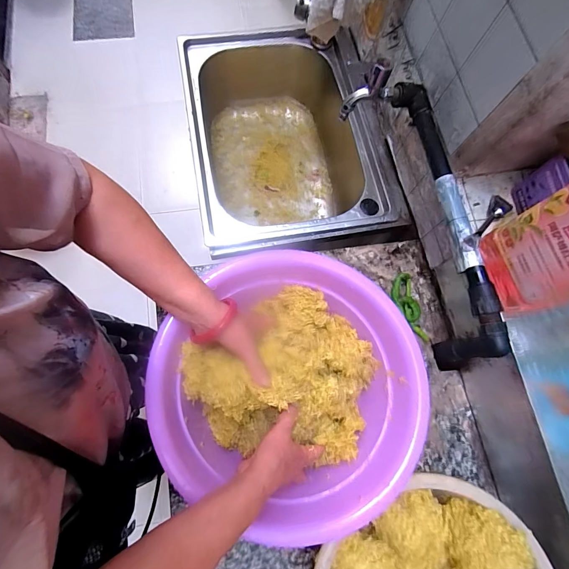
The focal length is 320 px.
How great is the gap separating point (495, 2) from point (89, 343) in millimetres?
585

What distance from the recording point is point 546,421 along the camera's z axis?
0.450m

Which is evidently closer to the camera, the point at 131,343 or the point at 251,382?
the point at 251,382

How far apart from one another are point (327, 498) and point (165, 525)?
205 mm

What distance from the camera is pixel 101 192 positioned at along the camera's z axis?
32.8cm

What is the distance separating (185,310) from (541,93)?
1.507ft

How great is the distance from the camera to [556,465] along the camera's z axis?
16.85 inches

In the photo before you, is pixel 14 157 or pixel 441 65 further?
pixel 441 65

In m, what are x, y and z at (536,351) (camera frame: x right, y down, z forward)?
(0.341, 0.093, 0.481)

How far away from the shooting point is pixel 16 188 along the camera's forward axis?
0.767 feet

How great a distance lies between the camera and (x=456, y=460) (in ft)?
1.728

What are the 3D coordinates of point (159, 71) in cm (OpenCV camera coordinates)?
(-58.5, -98.1, 146.4)

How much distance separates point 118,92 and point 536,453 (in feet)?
6.215

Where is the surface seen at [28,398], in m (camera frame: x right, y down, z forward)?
(-0.183, 0.081, 0.212)

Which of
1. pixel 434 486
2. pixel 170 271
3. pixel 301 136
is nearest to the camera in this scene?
pixel 170 271

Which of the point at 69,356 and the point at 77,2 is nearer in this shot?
the point at 69,356

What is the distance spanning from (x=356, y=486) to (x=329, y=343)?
0.605ft

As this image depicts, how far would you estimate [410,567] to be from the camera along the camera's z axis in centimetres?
41.5

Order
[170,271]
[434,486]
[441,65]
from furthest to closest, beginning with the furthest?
[441,65], [434,486], [170,271]

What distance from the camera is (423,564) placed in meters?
0.419

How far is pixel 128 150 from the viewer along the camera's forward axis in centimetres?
144.1

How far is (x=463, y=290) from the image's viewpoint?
572 millimetres

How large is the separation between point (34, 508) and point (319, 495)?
0.342 m
